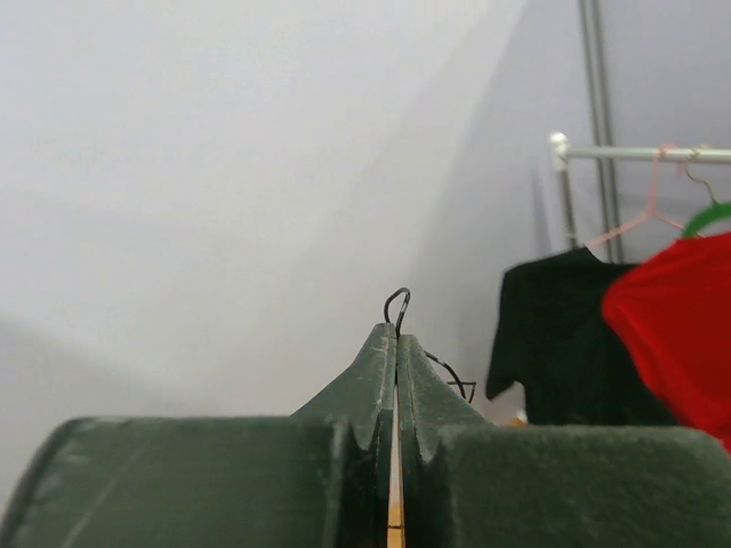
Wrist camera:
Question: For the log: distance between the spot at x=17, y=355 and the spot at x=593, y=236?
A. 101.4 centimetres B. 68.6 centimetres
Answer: A

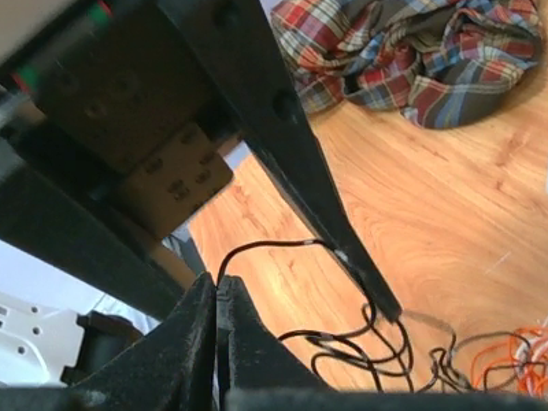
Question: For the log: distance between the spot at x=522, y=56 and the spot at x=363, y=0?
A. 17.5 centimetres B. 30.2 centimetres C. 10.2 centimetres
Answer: A

